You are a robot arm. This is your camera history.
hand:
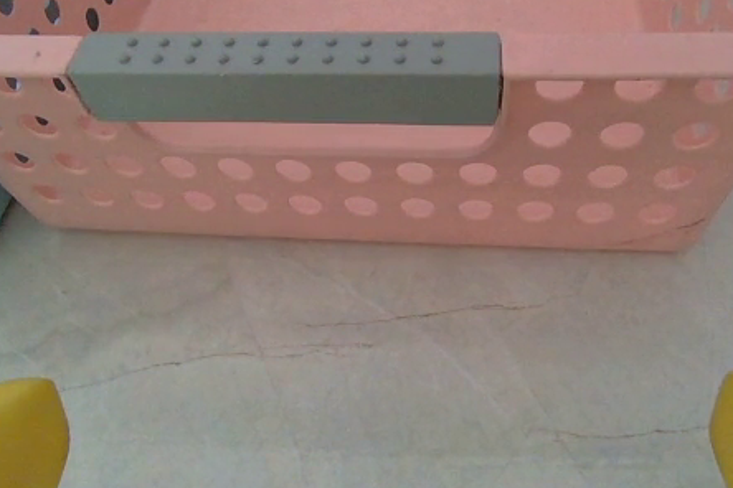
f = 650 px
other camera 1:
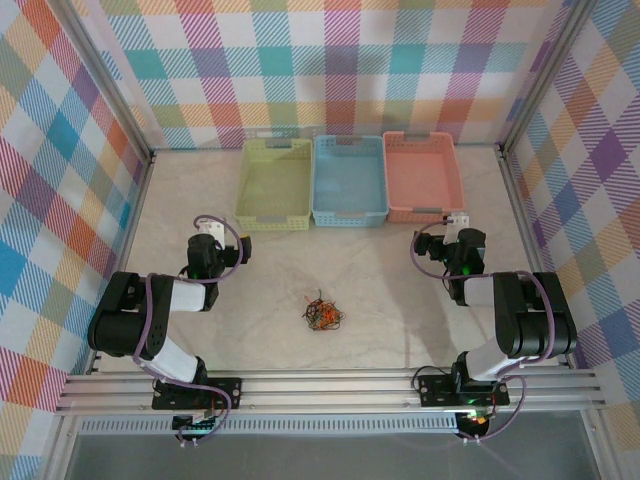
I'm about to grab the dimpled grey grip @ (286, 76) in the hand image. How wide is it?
1.6 centimeters
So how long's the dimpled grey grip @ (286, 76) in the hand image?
7.9 centimeters
